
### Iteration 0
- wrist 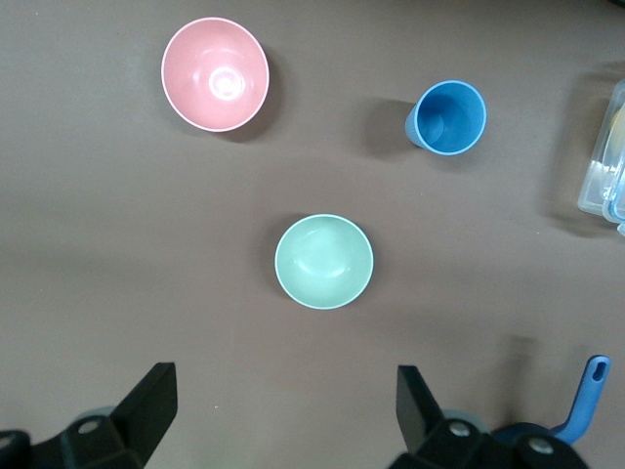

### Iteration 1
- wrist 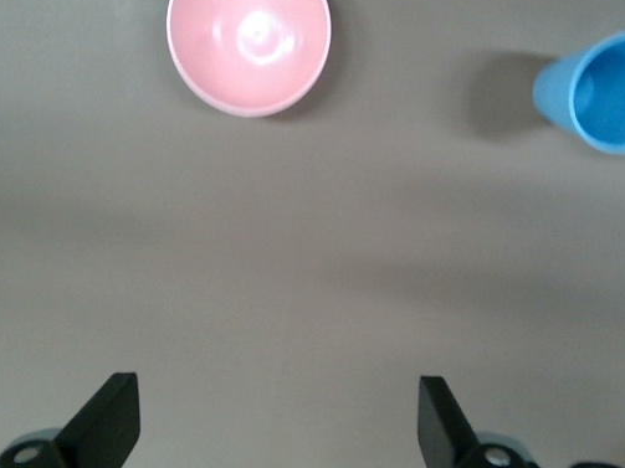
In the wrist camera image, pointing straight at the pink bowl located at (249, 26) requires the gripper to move up.
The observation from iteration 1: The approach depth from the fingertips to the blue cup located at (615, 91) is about 26.3 cm.
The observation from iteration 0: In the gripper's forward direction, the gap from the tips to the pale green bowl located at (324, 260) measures 40.9 cm.
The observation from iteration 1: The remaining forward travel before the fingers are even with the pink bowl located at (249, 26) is 29.2 cm.
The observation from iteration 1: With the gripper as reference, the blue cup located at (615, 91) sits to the right.
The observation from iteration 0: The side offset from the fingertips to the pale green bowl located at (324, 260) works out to 2.9 cm right.
